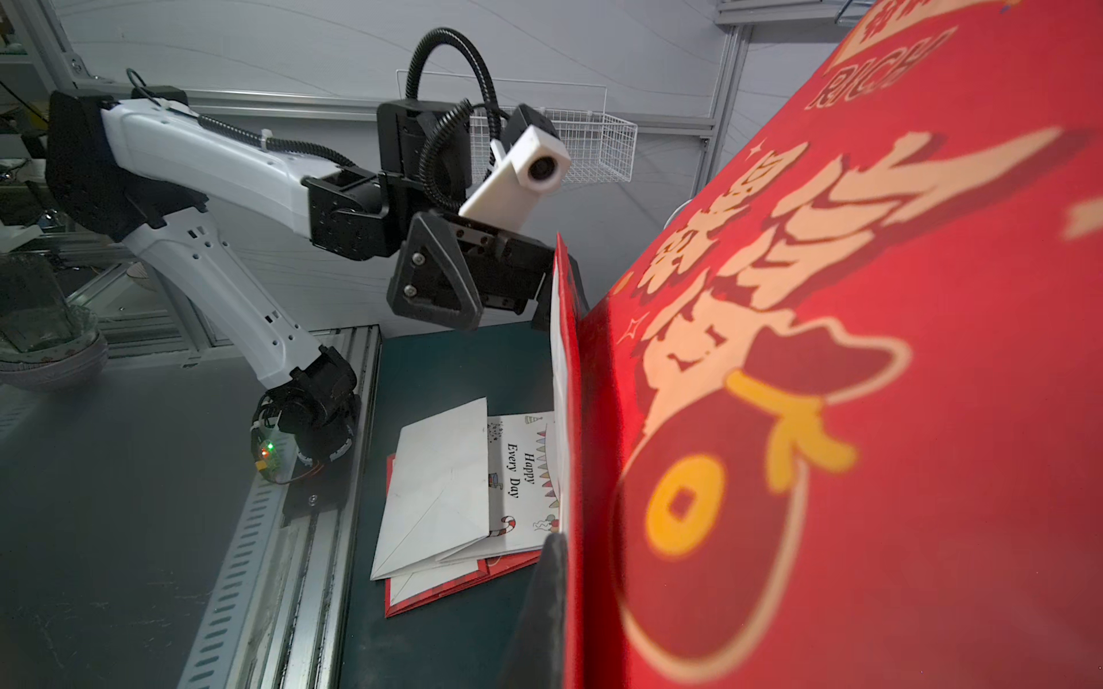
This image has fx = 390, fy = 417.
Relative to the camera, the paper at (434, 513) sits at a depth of 46.1 cm.
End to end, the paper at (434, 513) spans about 19.9 cm.
